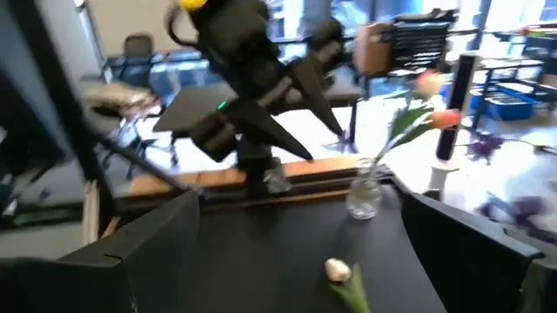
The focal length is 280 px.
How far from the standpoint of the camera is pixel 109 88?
7.988 ft

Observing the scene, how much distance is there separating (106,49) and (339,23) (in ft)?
10.662

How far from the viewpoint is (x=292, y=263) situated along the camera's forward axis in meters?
0.550

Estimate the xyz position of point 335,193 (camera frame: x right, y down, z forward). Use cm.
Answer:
(13.5, 9.6, 74.6)

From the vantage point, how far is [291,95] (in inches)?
10.24

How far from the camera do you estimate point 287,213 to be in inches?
26.86

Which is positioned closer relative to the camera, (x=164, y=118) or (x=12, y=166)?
(x=164, y=118)

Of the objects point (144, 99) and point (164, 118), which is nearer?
point (164, 118)

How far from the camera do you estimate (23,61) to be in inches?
99.78

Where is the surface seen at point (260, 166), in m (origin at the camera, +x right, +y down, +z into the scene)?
(-0.057, 0.023, 0.693)

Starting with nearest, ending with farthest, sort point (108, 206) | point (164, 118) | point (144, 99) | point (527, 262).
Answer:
point (527, 262), point (108, 206), point (164, 118), point (144, 99)

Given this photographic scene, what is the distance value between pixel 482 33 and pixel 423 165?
2.431 metres

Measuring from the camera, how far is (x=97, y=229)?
24.77 inches

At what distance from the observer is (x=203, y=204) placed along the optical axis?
0.705 metres

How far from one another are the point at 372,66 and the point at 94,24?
2.613m

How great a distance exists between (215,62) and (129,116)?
230.4 cm

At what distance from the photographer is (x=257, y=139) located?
0.254m

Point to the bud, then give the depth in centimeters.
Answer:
(338, 271), 51.1 centimeters
